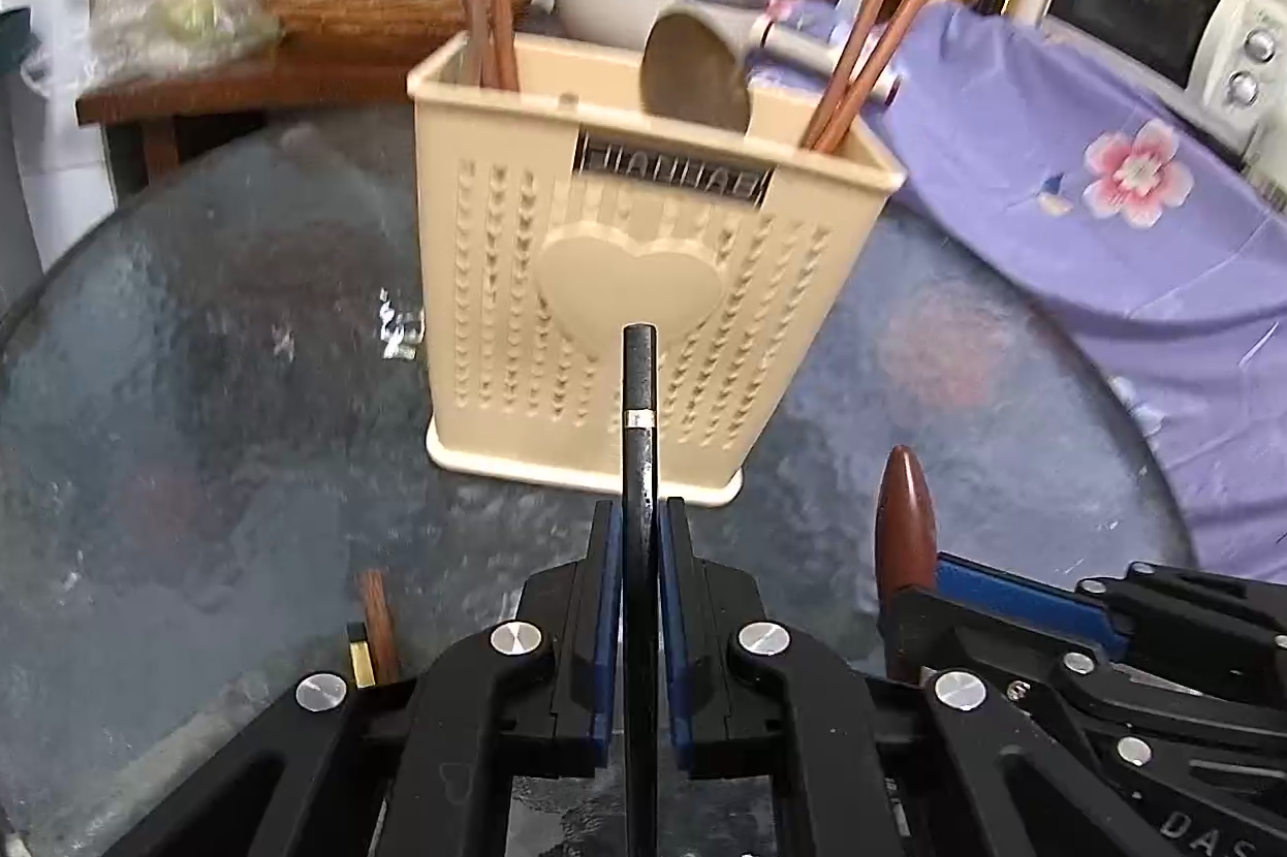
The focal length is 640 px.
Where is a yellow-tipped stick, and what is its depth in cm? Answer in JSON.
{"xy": [358, 666], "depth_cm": 17.2}
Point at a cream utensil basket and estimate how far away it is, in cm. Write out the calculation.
Pixel: (646, 289)
Edge pixels: (420, 243), (834, 301)
Size in the image = √((834 − 420)² + (301 − 243)²) = 418 px
Real size ≈ 12.9 cm
Depth = focal length × real size / size in the image = 640 × 12.9 / 418 = 19.8 cm
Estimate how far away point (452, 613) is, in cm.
20.3
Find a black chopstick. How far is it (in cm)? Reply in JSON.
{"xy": [640, 423], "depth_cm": 12.2}
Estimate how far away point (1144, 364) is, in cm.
55.9
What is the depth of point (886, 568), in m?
0.136
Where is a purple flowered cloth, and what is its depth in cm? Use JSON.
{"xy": [1141, 196], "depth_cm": 61.0}
